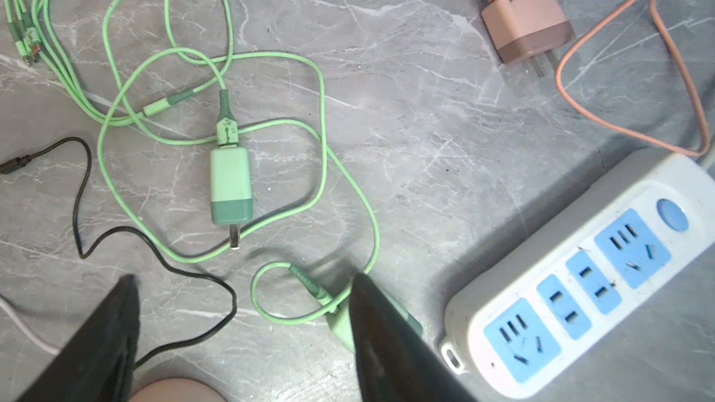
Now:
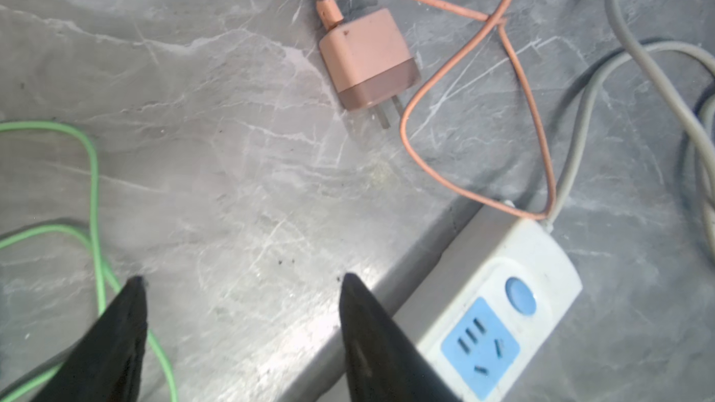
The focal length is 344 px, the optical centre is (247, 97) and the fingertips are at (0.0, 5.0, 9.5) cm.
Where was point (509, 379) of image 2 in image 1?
[661, 278]
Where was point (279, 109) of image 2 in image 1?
[447, 59]
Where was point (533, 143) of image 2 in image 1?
[685, 106]
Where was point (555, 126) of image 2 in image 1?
[709, 95]
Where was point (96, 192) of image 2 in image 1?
[325, 101]
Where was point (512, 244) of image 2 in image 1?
[664, 172]
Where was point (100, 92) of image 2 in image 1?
[317, 37]
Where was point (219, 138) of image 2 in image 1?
[401, 75]
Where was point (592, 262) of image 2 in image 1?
out of view
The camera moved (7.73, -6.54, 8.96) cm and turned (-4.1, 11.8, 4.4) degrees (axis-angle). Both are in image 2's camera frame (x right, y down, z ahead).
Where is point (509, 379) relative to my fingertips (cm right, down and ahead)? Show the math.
In image 1: (661, 278)
Lens distortion: small
Corrected for the turn = (661, 278) rotated by (4.1, -11.8, -4.4) degrees = (521, 195)
Shift in y = 195 - 379 = -184 px
Pixels from centre = 195 - 97 = 98 px
Depth = (focal length * move down - pixels from centre * move ahead) / shift = (344 * (-6.54) - 98 * 8.96) / (-184) = (-2249.76 - 878.08) / (-184) = -3127.84 / (-184) = 17.0 cm
Right of the camera ≈ 13.0 cm
Down from the camera ≈ 13.1 cm
Offset = (right, down, depth) - fingertips = (13.0, 13.1, 17.0) - (0.0, 5.0, 9.5) = (13.0, 8.1, 7.5) cm
Between the fingers? no
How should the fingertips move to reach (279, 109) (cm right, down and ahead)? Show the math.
In image 1: (447, 59)
Lens distortion: small
Corrected for the turn = (447, 59) rotated by (4.1, -11.8, -4.4) degrees = (359, 27)
Shift in y = 27 - 109 = -82 px
Pixels from centre = 27 - 97 = -70 px
Depth = (focal length * move down - pixels from centre * move ahead) / shift = (344 * (-6.54) - (-70) * 8.96) / (-82) = (-2249.76 - (-627.2)) / (-82) = -1622.56 / (-82) = 19.8 cm
Right of the camera = (x - centre x) * depth / focal length = (279 - 247) * 19.8 / 344 = 1.8 cm
Down from the camera = (y - centre y) * depth / focal length = (109 - 97) * 19.8 / 344 = 0.7 cm
Offset = (right, down, depth) - fingertips = (1.8, 0.7, 19.8) - (0.0, 5.0, 9.5) = (1.8, -4.3, 10.3) cm
Between the fingers? no
